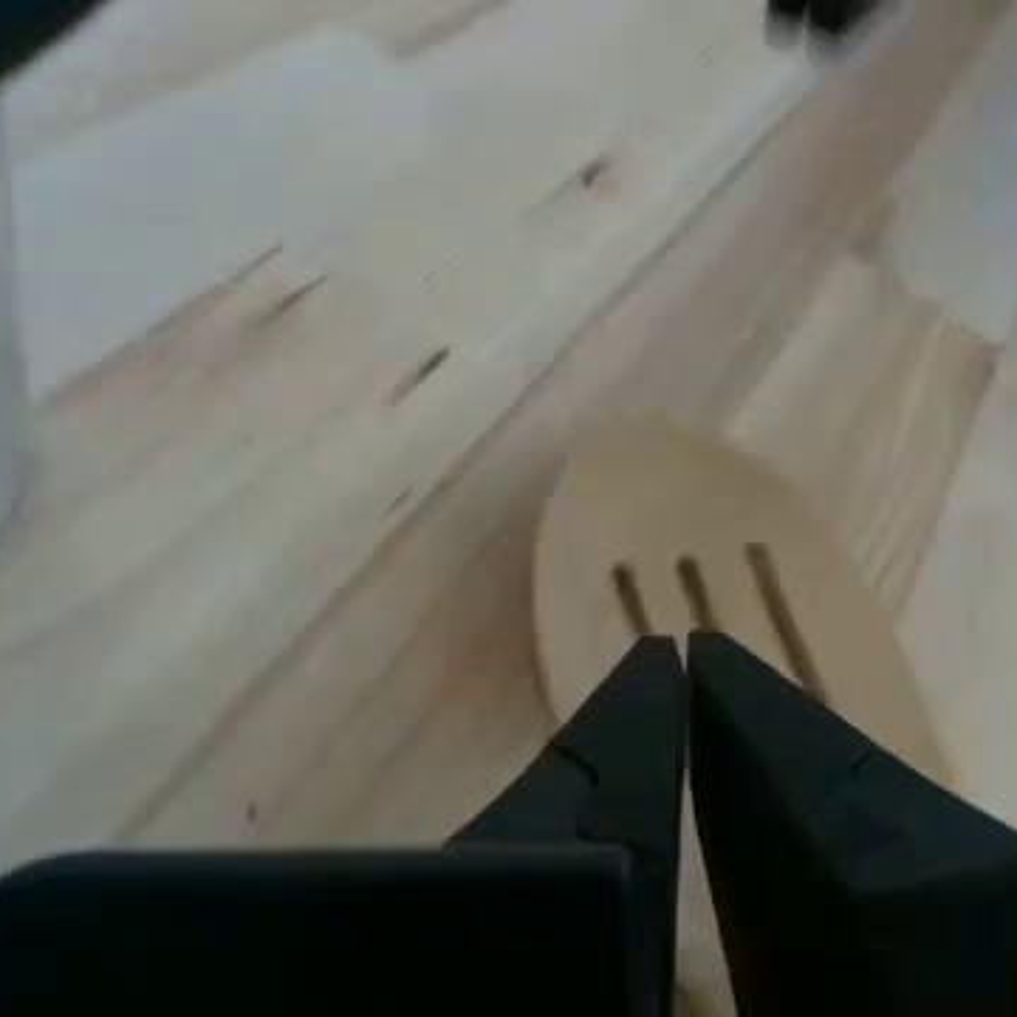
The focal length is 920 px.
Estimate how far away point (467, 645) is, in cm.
13.5
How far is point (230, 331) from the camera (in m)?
0.154
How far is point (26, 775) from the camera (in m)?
0.108
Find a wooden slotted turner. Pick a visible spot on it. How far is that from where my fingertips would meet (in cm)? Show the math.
Where the fingertips would meet: pixel (690, 678), depth: about 11.0 cm
Wooden slotted turner: pixel (685, 546), depth: about 14.9 cm
Ahead = object depth - fingertip depth = 14.9 - 11.0 = 3.9 cm
Right of the fingertips: about 0.3 cm
Down from the fingertips: about -1.4 cm
Straight-line distance = sqrt(ahead^2 + right^2 + down^2) = sqrt(3.9^2 + 0.3^2 + (-1.4)^2) = 4.2 cm
